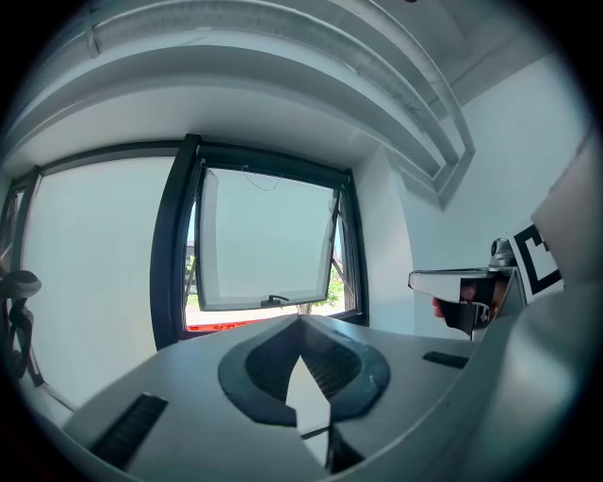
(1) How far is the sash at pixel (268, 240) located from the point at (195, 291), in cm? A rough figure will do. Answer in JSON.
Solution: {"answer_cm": 50}
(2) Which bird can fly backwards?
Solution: The hummingbird
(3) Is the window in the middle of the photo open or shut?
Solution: The window is open, tilted outward at the bottom.
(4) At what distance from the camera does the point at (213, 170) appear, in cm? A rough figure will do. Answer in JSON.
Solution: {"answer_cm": 62}
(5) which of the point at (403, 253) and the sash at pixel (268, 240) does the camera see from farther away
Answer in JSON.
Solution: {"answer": "sash at pixel (268, 240)"}
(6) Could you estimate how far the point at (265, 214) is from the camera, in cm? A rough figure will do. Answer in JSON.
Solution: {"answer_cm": 77}
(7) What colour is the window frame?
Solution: Black
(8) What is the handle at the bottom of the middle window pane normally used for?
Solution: Opening and closing the window
